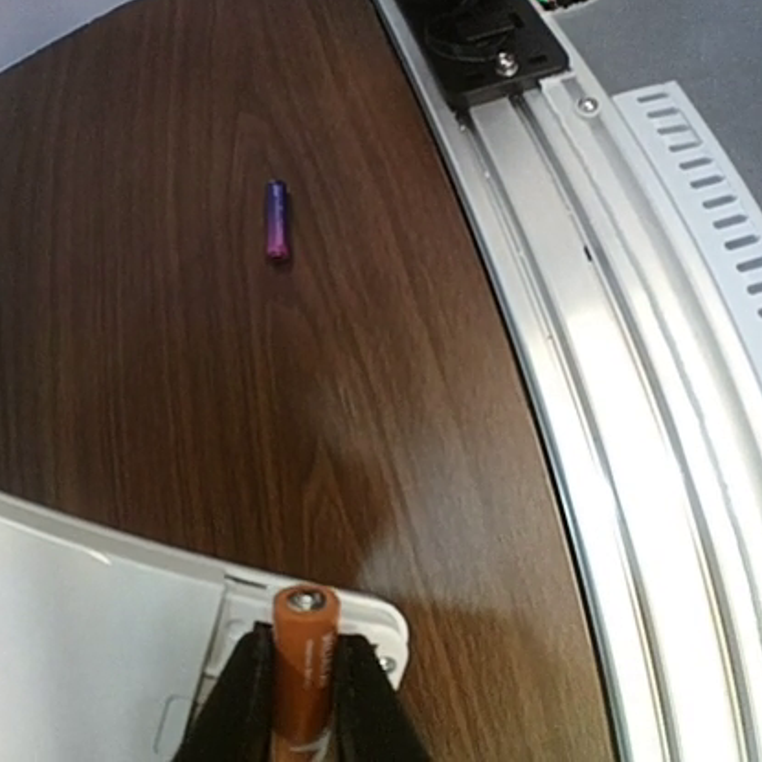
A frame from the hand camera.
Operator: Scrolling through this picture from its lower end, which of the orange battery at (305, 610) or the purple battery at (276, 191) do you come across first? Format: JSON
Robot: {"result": "the orange battery"}
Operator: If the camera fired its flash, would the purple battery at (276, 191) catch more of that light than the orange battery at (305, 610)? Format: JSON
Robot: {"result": "no"}
